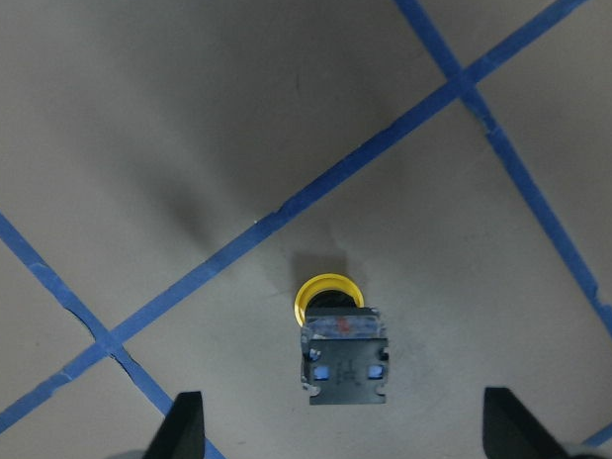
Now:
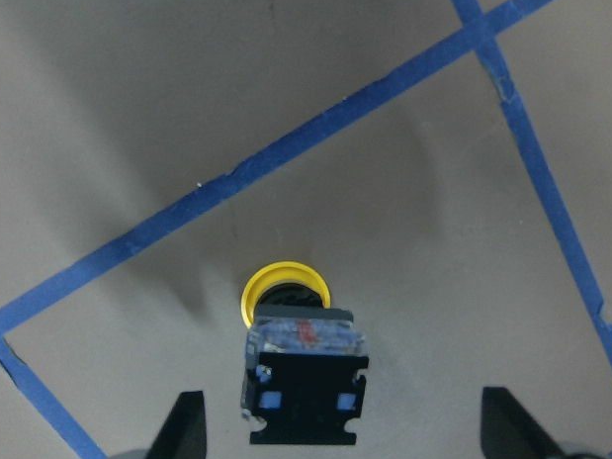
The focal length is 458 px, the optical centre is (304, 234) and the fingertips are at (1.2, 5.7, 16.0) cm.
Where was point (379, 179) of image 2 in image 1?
[393, 204]
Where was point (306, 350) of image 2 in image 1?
[343, 336]
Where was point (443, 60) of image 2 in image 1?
[435, 108]
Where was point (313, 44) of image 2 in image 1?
[331, 109]
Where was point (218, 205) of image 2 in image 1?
[270, 235]
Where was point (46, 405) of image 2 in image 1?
[156, 395]
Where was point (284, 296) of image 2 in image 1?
[326, 300]
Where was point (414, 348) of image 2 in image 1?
[437, 335]
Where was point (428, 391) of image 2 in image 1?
[453, 369]
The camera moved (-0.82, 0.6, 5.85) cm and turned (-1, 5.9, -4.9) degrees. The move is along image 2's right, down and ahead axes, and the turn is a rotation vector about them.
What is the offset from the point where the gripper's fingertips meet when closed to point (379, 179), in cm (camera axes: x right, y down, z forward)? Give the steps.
Match in image 1: (393, 204)
Lens distortion: small
Corrected for the turn = (393, 204) rotated by (1, -5.9, 4.9) degrees = (348, 202)
Shift in x = 348 - 379 = -31 px
Pixels from centre = 348 - 304 = 44 px
Depth = (focal length * move right - pixels from centre * move ahead) / shift = (458 * (-0.82) - 44 * 5.85) / (-31) = (-375.56 - 257.4) / (-31) = -632.96 / (-31) = 20.4 cm
Right of the camera = (x - centre x) * depth / focal length = (379 - 304) * 20.4 / 458 = 3.3 cm
Down from the camera = (y - centre y) * depth / focal length = (179 - 234) * 20.4 / 458 = -2.4 cm
From the fingertips = (right, down, depth) - fingertips = (3.3, -2.4, 20.4) - (1.2, 5.7, 16.0) = (2.1, -8.1, 4.4) cm
Between the fingers? no
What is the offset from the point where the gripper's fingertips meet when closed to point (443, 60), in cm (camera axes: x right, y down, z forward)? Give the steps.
Match in image 1: (435, 108)
Lens distortion: small
Corrected for the turn = (435, 108) rotated by (1, -5.9, 4.9) degrees = (396, 112)
Shift in y = 112 - 60 = 52 px
Pixels from centre = 112 - 234 = -122 px
Depth = (focal length * move down - pixels from centre * move ahead) / shift = (458 * 0.6 - (-122) * 5.85) / 52 = (274.8 - (-713.7)) / 52 = 988.5 / 52 = 19.0 cm
Right of the camera = (x - centre x) * depth / focal length = (443 - 304) * 19.0 / 458 = 5.8 cm
Down from the camera = (y - centre y) * depth / focal length = (60 - 234) * 19.0 / 458 = -7.2 cm
From the fingertips = (right, down, depth) - fingertips = (5.8, -7.2, 19.0) - (1.2, 5.7, 16.0) = (4.6, -12.9, 3.0) cm
Between the fingers? no
